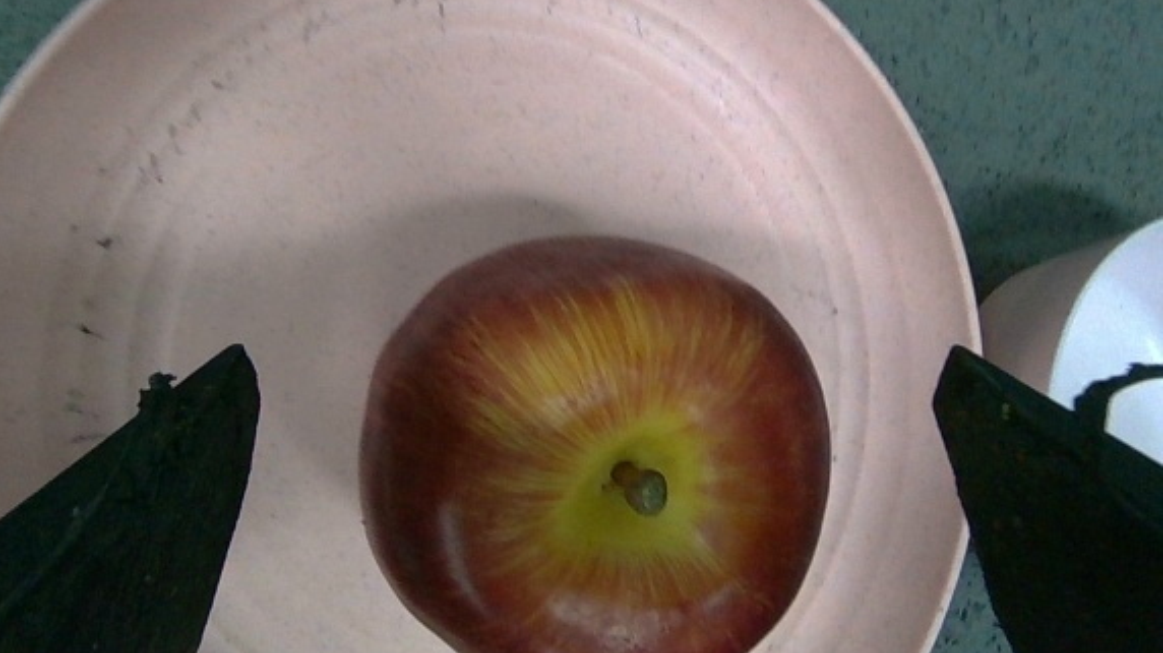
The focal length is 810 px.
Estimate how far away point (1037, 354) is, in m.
0.191
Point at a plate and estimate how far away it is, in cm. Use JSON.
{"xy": [393, 68], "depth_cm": 18.7}
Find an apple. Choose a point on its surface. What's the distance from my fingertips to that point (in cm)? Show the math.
Where the fingertips would meet: at (593, 375), depth ≈ 10.2 cm
Apple: at (596, 440), depth ≈ 11.6 cm
Ahead = object depth - fingertip depth = 11.6 - 10.2 = 1.4 cm
Right of the fingertips ≈ 0.2 cm
Down from the fingertips ≈ 1.2 cm
Total distance = √(ahead² + right² + down²) = √(1.4² + 0.2² + 1.2²) = 1.9 cm
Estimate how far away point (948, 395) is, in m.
0.099
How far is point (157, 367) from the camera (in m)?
0.167
